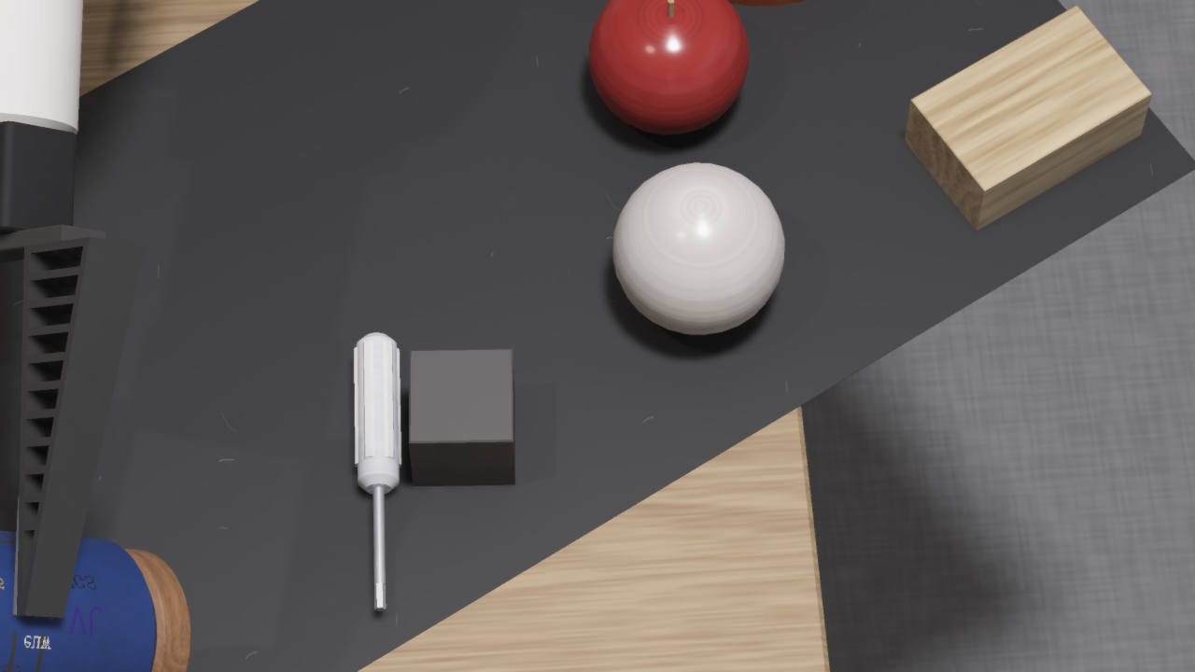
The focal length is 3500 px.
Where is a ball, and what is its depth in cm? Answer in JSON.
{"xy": [698, 248], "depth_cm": 132.5}
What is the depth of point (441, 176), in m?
1.412
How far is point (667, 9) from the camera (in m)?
1.373
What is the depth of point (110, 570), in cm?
117.9
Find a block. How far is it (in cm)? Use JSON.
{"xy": [1026, 117], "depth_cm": 138.7}
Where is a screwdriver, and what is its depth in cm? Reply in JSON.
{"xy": [377, 435], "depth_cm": 134.0}
